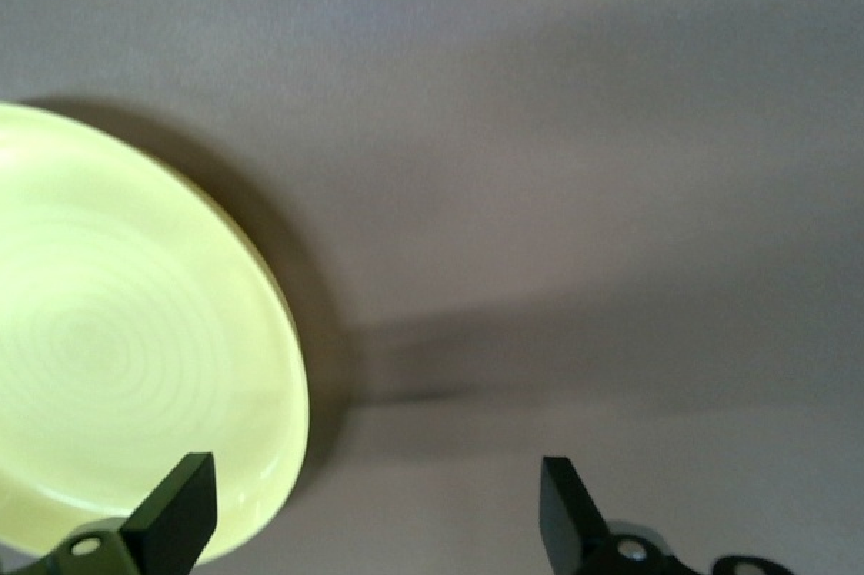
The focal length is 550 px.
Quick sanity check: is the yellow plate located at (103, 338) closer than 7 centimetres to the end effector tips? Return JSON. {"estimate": false}
